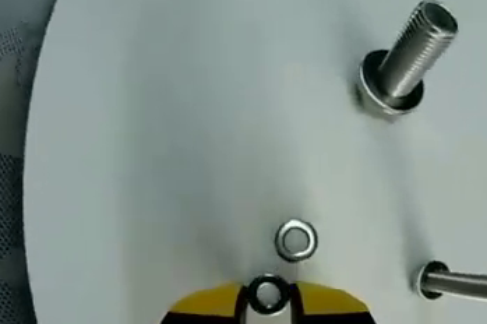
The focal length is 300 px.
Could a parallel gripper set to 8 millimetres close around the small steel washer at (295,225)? no
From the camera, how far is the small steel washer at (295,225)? 0.133 metres
